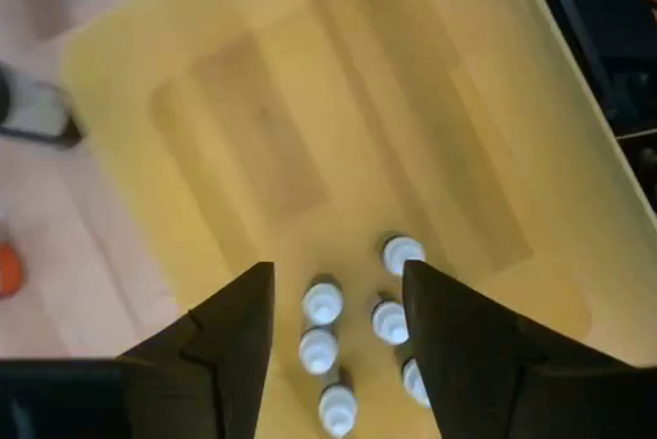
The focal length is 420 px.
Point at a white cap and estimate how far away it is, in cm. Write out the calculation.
Pixel: (340, 405)
Endpoints: (319, 411), (357, 411)
Span in the image = 357 - 319 = 38 px
Actual span ≈ 1.8 cm
Depth = focal length · actual span / span in the image = 420 · 1.8 / 38 = 19.9 cm
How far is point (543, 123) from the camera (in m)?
0.23
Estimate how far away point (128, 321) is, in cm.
24.1
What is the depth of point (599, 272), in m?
0.23
